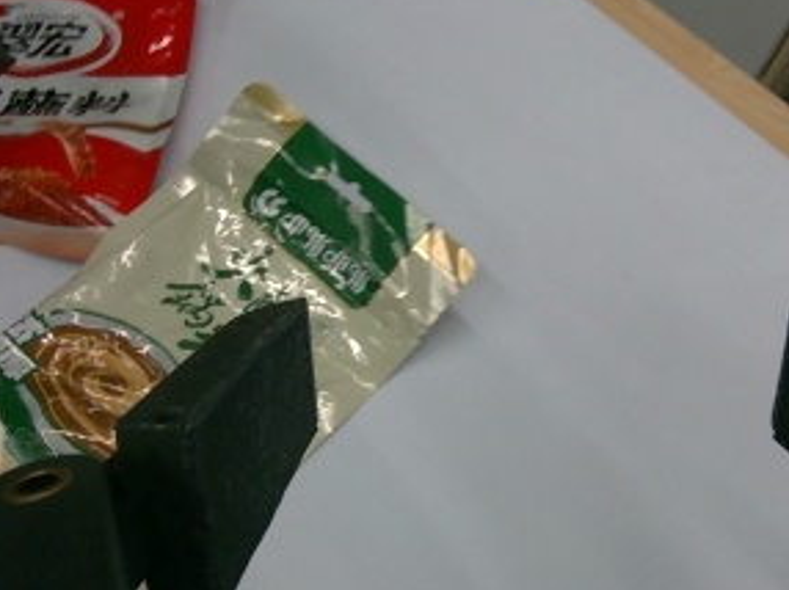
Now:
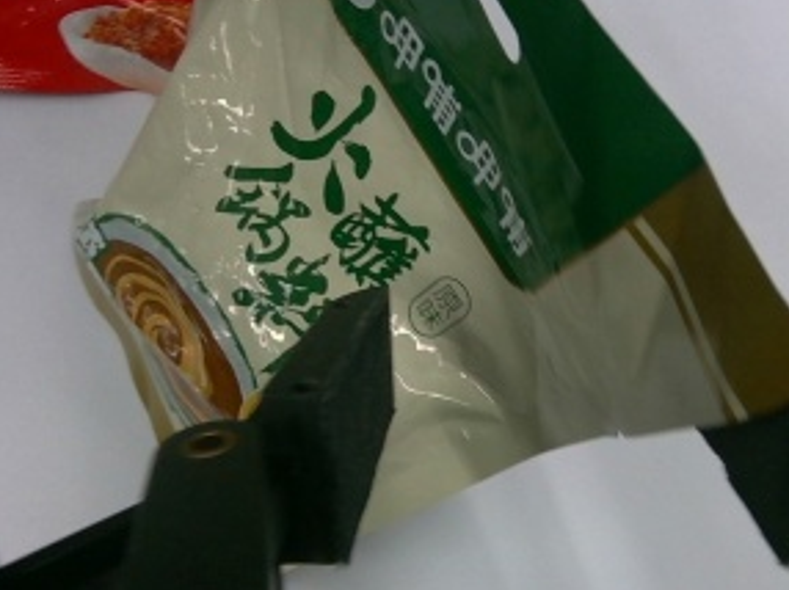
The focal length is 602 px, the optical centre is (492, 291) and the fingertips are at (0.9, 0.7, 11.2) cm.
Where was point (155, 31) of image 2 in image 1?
[11, 192]
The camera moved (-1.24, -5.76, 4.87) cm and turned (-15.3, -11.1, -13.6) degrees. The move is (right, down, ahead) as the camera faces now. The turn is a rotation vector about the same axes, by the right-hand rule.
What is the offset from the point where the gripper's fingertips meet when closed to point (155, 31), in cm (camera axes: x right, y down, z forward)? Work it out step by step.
Match in image 1: (11, 192)
Lens distortion: small
With the camera's turn undone = (11, 192) rotated by (15.3, 11.1, 13.6) degrees = (193, -59)
Parallax in y = -59 - 31 = -90 px
Pixels from centre = -59 - 291 = -350 px
Depth = (focal length * move down - pixels from centre * move ahead) / parallax = (602 * (-5.76) - (-350) * 4.87) / (-90) = (-3467.52 - (-1704.5)) / (-90) = -1763.02 / (-90) = 19.6 cm
Right of the camera ~ -11.1 cm
Down from the camera ~ -8.6 cm
Offset = (right, down, depth) - fingertips = (-11.1, -8.6, 19.6) - (0.9, 0.7, 11.2) = (-12.0, -9.3, 8.4) cm
Between the fingers? no
